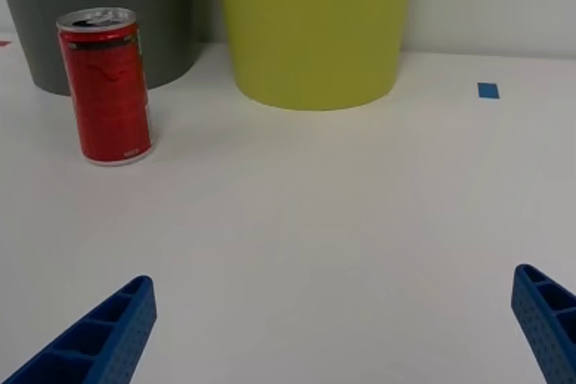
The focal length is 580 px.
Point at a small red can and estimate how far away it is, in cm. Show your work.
Pixel: (104, 61)
Edge pixels: (95, 9), (117, 163)
Apparent size = sqrt((117 - 95)^2 + (163 - 9)^2) = 156 px
Real size: about 11.1 cm
Distance = focal length * real size / apparent size = 580 * 11.1 / 156 = 41.3 cm
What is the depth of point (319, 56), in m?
0.49
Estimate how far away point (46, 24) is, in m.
0.50
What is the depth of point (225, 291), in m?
0.31
